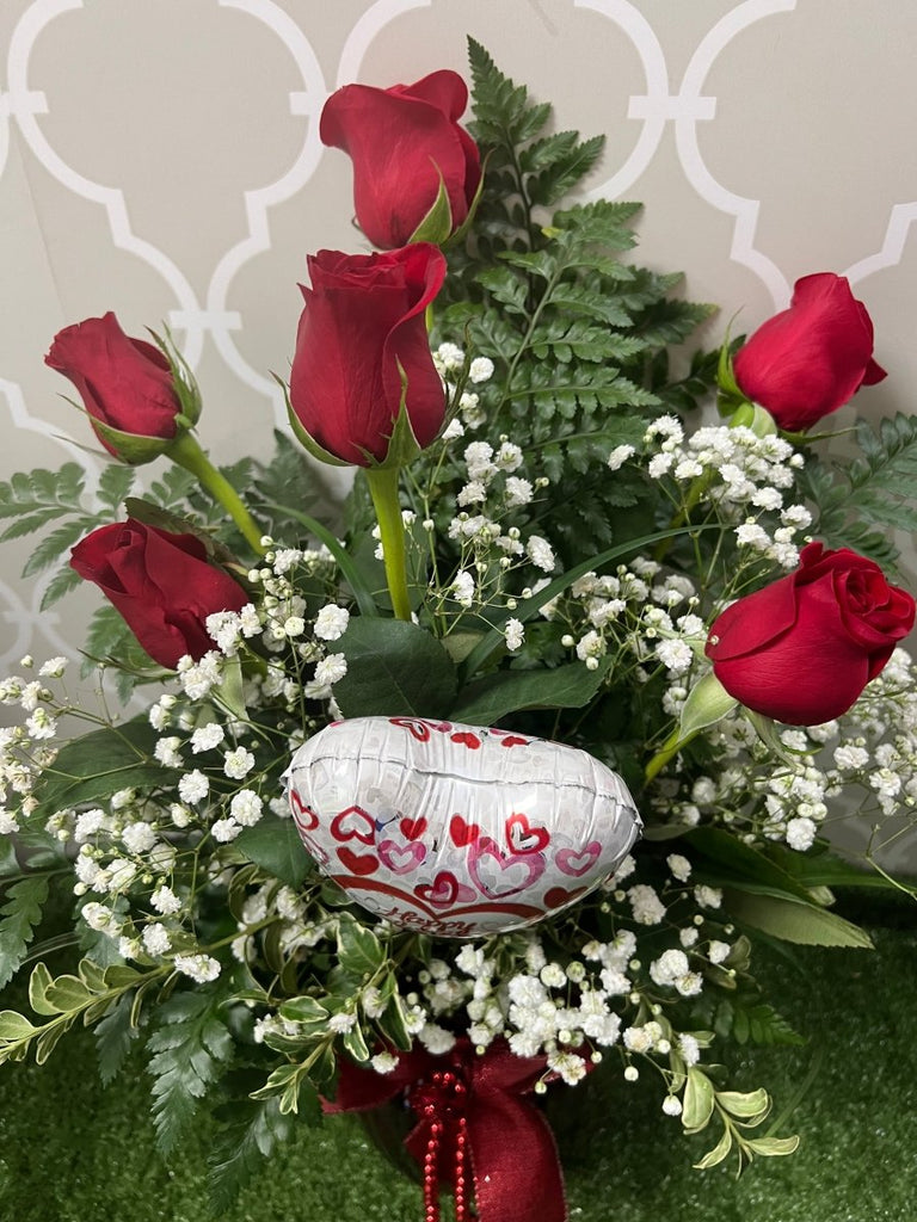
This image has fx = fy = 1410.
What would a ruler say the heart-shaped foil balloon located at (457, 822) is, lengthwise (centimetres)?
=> about 9.5 centimeters
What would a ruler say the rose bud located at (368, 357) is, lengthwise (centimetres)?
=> about 5.6 centimeters
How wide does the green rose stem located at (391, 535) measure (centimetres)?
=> about 0.7 centimeters
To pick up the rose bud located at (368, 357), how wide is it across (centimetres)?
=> about 3.7 centimeters
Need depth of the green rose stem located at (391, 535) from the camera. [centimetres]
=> about 41.6 centimeters
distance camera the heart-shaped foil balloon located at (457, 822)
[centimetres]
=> about 38.4 centimeters
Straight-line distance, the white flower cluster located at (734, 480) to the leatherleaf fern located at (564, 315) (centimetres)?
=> about 9.3 centimeters
